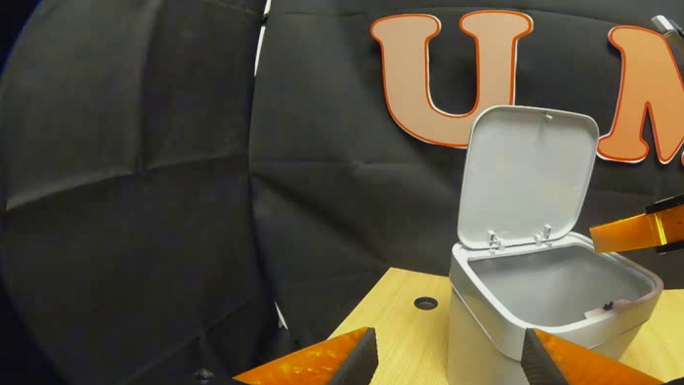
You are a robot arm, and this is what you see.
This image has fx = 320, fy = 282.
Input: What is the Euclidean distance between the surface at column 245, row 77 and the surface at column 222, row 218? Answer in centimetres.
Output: 37.1 centimetres.
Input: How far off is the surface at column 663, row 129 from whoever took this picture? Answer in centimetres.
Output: 35.2 centimetres.
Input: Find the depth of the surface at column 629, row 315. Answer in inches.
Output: 7.4 inches.
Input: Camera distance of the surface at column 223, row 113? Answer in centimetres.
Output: 66.3 centimetres.
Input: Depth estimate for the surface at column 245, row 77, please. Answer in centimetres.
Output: 69.5 centimetres.
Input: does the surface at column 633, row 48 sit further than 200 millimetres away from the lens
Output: Yes.
